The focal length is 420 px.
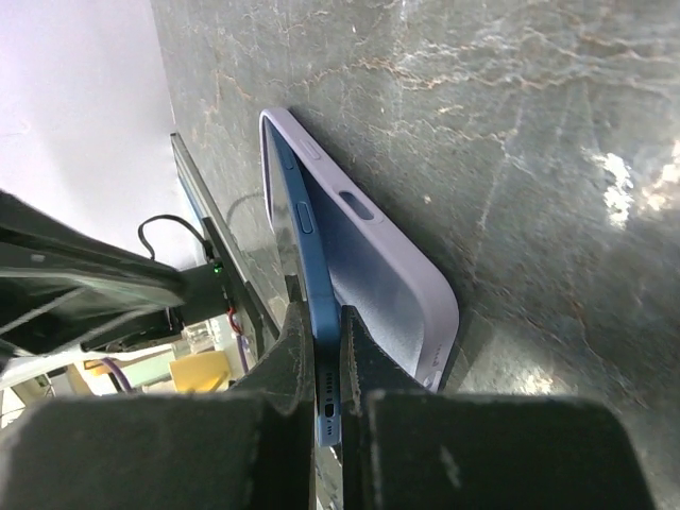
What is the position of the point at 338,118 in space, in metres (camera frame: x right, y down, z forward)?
(0.000, -0.054, 0.164)

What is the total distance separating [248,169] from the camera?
11.98 inches

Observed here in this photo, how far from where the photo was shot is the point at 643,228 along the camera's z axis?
0.247ft

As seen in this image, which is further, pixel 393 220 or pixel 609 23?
pixel 393 220

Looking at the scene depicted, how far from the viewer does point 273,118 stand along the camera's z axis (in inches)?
7.72

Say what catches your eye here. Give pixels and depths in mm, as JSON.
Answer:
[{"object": "lilac phone case", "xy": [374, 266], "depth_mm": 149}, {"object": "blue phone", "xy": [303, 224], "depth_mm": 139}]

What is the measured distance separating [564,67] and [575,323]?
0.055m

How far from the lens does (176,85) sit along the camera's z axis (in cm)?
48.3

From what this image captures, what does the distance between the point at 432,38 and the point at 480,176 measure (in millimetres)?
38

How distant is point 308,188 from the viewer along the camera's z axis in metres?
0.179

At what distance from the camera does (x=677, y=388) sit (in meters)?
0.078

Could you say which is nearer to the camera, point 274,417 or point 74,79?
point 274,417

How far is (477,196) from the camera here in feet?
0.360

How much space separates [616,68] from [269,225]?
0.245 metres

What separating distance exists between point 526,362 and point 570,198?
47 millimetres

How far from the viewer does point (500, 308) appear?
114 millimetres

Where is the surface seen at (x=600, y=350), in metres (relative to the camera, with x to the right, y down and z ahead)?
(0.057, 0.020, 0.090)
